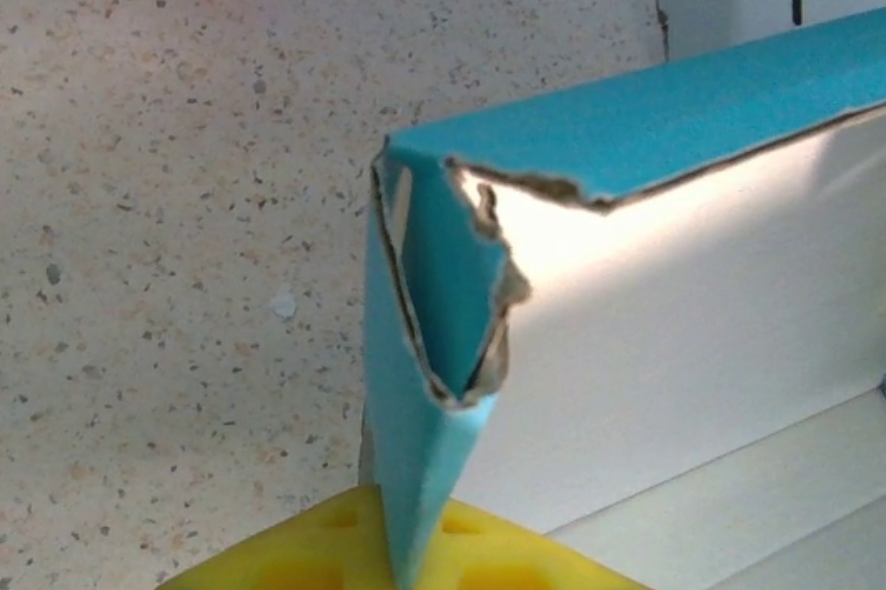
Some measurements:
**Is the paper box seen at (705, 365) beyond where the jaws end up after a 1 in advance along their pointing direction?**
Yes

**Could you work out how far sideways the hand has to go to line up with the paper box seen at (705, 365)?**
The side offset from the fingertips to the paper box seen at (705, 365) works out to 7.0 cm right.

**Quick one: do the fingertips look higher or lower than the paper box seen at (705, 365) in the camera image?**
In the camera image, the fingertips appear lower than the paper box seen at (705, 365).

